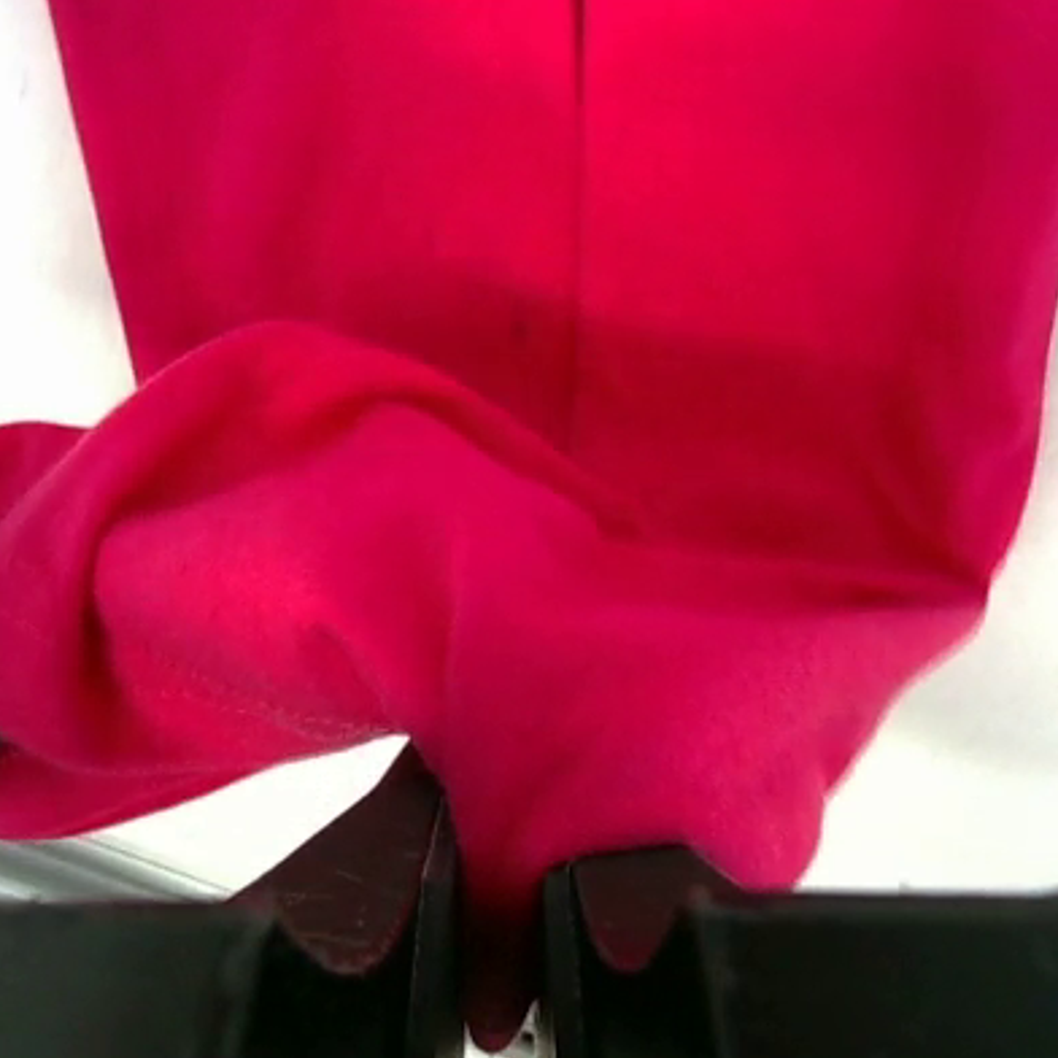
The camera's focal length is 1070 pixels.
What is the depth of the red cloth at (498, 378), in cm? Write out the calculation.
Real size ≈ 21.4 cm
Edges: (107, 244), (1002, 552)
Size in pixels = √((1002 − 107)² + (552 − 244)²) = 947 px
Distance from the camera = focal length × real size / size in pixels = 1070 × 21.4 / 947 = 24.2 cm
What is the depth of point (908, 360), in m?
0.212
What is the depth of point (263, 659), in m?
0.126
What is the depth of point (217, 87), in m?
0.223
